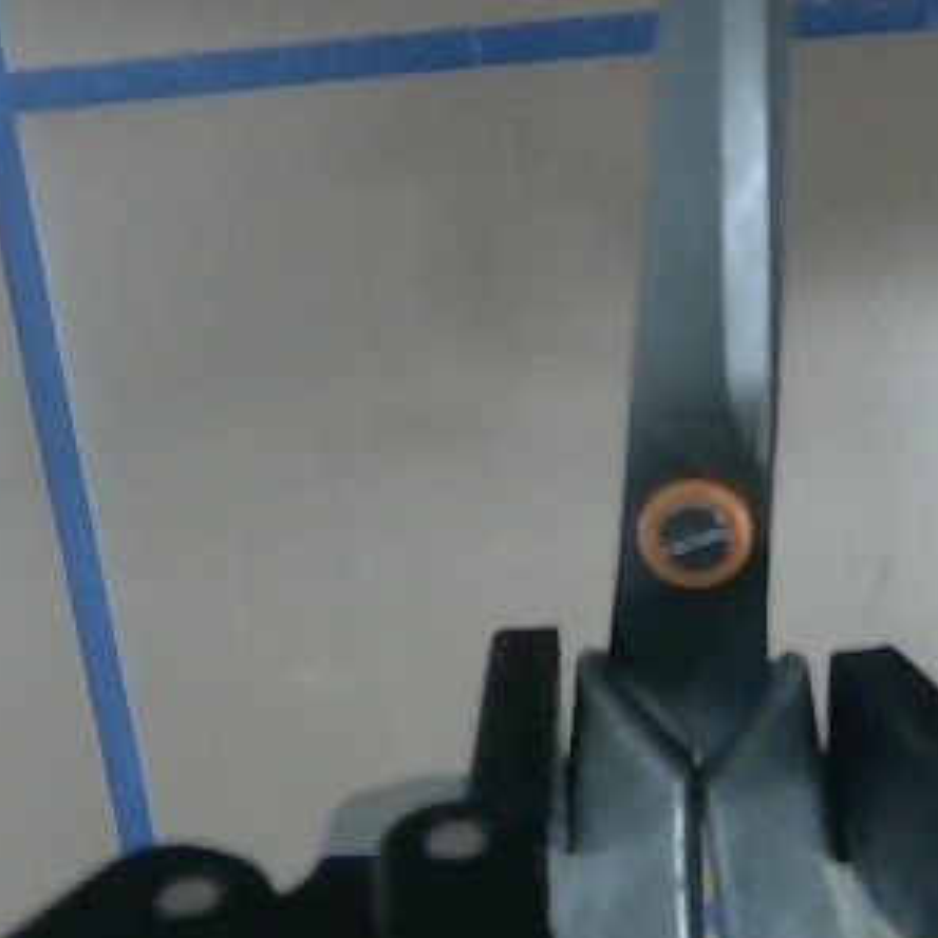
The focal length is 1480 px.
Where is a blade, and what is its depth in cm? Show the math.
Location: (705, 350)
Edge pixels: (654, 169), (780, 174)
Span in the image = √((780 − 654)² + (174 − 169)²) = 126 px
Physical span ≈ 1.1 cm
Depth = focal length × physical span ÷ span in the image = 1480 × 1.1 ÷ 126 = 12.9 cm
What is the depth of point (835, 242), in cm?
33.8
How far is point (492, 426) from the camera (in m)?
0.347
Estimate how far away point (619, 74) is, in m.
0.328
